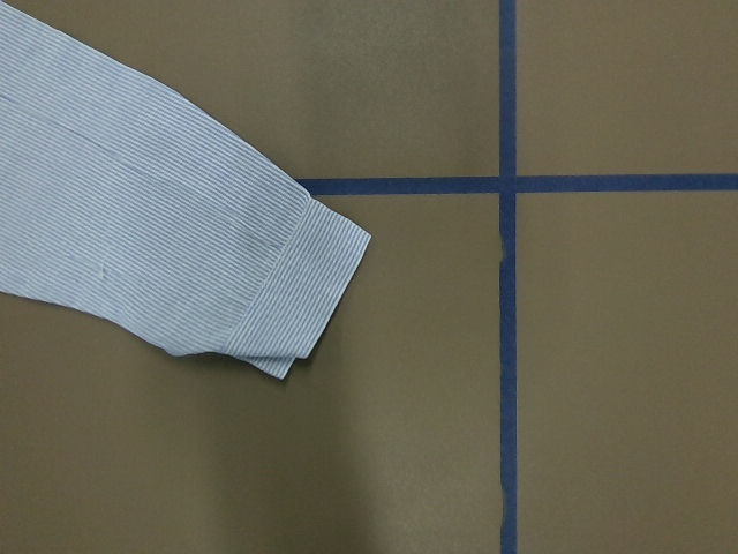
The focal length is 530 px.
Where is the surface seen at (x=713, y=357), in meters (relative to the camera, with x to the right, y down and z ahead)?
(0.207, 0.049, 0.321)

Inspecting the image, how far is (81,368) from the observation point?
1.083 feet

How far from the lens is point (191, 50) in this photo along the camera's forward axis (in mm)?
327

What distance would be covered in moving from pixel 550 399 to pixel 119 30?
347 mm

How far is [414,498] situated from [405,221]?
0.17 meters

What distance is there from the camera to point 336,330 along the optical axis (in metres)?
0.33

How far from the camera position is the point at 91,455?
12.98 inches

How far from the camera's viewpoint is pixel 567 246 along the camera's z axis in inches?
12.67

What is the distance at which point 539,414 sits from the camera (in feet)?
1.06

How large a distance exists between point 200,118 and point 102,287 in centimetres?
12.0

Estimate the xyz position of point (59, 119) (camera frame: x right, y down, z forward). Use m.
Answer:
(-0.192, -0.096, 0.328)

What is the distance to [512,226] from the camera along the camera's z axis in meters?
0.32

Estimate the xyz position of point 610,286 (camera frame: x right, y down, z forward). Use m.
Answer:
(0.145, 0.007, 0.322)

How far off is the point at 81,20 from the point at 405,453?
13.10 inches

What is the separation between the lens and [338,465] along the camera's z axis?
1.072 ft

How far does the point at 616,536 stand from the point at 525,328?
5.41 inches

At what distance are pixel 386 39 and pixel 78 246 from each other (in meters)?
0.23

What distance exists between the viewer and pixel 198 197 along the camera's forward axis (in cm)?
32.4
